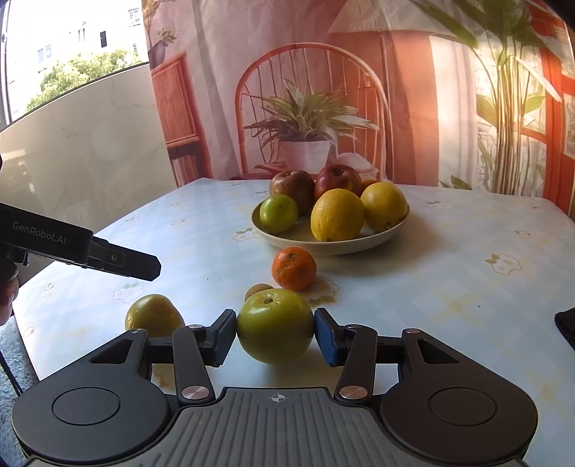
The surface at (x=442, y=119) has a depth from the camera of 44.1 centimeters.
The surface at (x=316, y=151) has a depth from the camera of 61.5 centimeters.
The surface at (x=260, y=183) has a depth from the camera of 56.9 centimeters.
